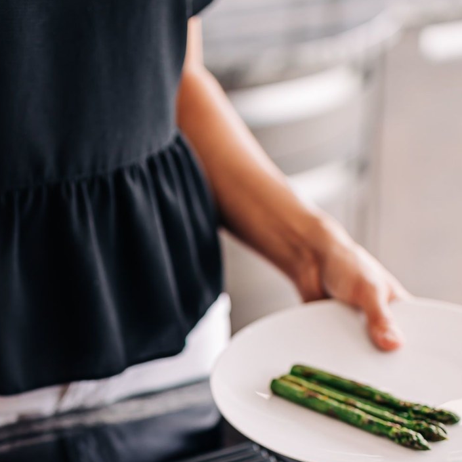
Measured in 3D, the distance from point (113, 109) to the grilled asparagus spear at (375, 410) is 0.32m.
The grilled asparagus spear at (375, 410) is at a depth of 1.33m.
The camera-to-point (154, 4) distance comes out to 1.41m.
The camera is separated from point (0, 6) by 1.32m.
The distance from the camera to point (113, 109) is 1.41m.
